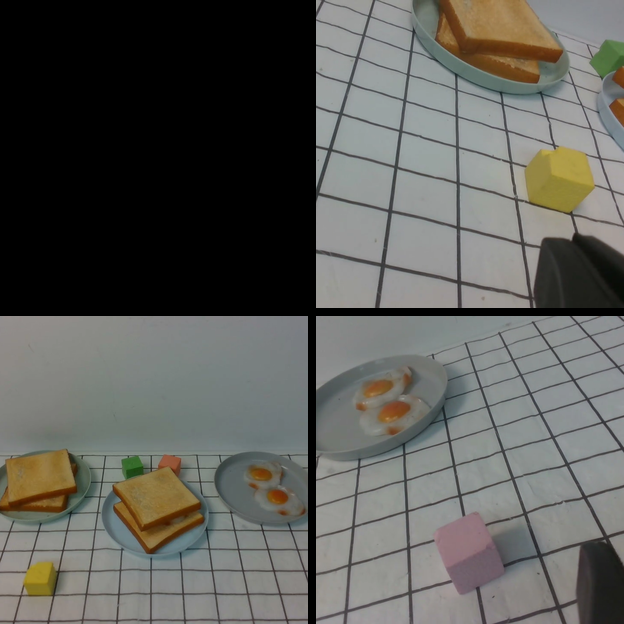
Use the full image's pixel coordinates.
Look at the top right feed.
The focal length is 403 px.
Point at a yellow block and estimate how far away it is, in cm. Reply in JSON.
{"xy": [558, 179], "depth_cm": 28.8}
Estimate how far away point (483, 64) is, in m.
0.404
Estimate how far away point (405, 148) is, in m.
0.307
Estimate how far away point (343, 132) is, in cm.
29.7
